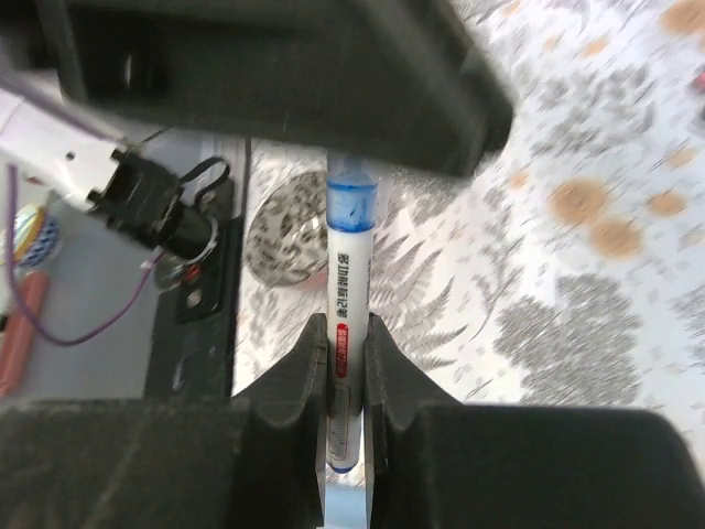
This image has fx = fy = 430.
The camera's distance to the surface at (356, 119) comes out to 7.0 cm.
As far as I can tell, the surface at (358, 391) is 12.1 cm from the camera.
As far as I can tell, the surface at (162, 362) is 48.9 cm from the camera.
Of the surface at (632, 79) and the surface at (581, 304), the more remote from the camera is the surface at (632, 79).
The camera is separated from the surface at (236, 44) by 7.2 cm.
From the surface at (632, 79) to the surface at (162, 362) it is 53.1 cm.
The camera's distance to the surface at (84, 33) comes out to 7.4 cm.
